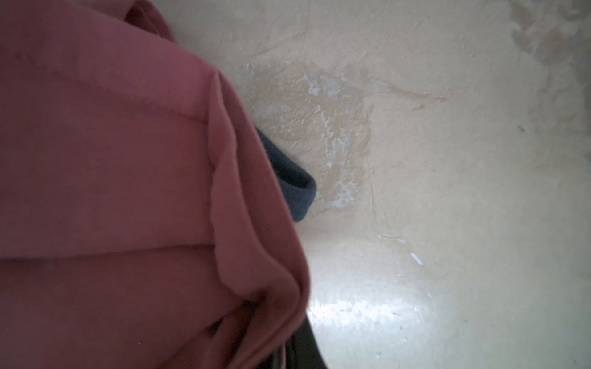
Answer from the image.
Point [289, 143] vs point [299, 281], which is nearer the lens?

point [299, 281]

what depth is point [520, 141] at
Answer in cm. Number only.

12.2

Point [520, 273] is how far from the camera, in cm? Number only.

12.7

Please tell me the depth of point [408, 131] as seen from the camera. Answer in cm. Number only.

12.2

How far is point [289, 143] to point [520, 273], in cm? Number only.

16.1

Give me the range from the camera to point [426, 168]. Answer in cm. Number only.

12.3

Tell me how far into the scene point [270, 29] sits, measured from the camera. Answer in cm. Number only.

11.9

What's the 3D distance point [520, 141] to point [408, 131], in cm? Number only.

6.7

